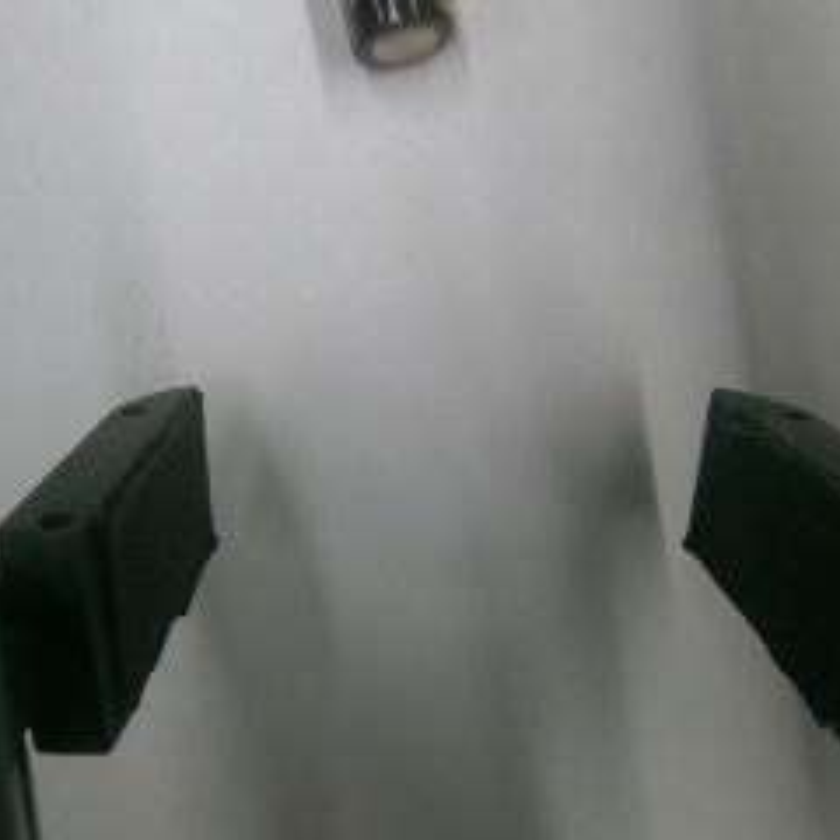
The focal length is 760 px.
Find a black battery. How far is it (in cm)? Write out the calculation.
Position in the image: (390, 40)
Opposite edges: (351, 35), (449, 35)
Apparent size = 449 − 351 = 98 px
True size ≈ 1.3 cm
Distance from the camera = focal length × true size / apparent size = 760 × 1.3 / 98 = 10.1 cm
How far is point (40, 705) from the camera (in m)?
0.07
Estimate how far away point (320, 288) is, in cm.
11.1
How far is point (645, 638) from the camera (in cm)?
11.7
